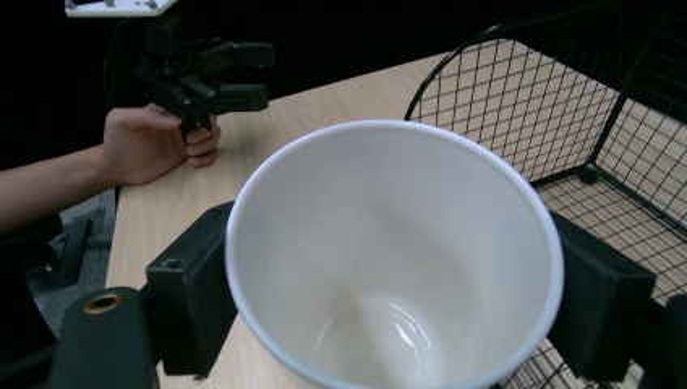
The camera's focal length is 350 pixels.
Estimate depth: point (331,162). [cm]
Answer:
Approx. 8.9 centimetres.
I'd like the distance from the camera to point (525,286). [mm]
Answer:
Approx. 72 millimetres.
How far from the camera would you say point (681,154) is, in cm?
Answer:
Approx. 33.4 centimetres.
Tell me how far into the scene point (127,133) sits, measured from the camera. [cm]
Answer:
Approx. 34.7 centimetres.
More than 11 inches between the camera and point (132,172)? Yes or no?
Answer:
Yes.
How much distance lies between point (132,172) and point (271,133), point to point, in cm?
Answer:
Approx. 16.4 centimetres.
